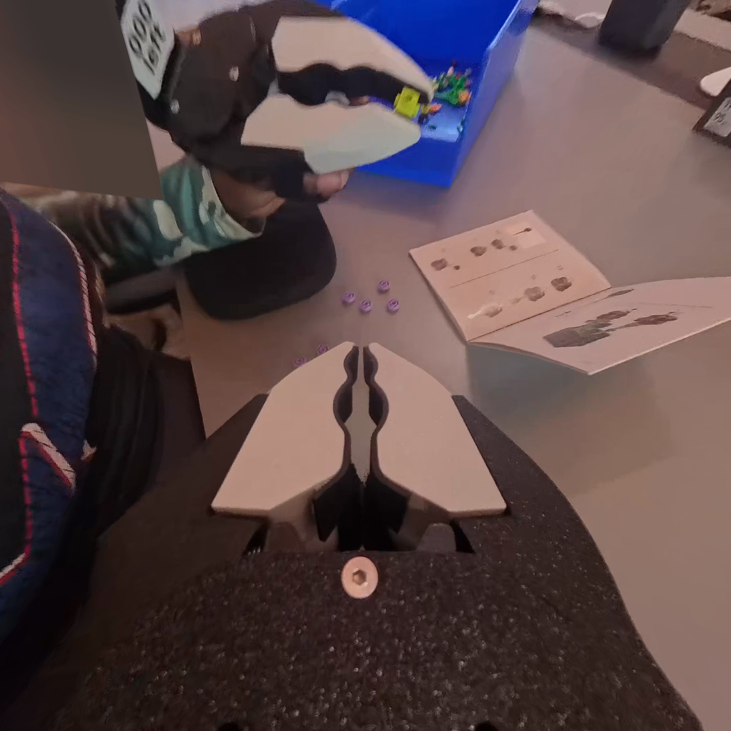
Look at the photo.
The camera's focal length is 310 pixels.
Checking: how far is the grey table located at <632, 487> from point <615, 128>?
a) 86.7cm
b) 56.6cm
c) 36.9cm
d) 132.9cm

c)

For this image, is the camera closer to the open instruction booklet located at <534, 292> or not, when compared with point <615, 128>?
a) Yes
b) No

a)

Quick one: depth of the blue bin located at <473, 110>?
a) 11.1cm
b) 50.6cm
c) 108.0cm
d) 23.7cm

d)

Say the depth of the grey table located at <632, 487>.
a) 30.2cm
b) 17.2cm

b)

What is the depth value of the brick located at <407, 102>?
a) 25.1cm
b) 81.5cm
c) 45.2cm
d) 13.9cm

d)

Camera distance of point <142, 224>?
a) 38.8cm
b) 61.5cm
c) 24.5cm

c)

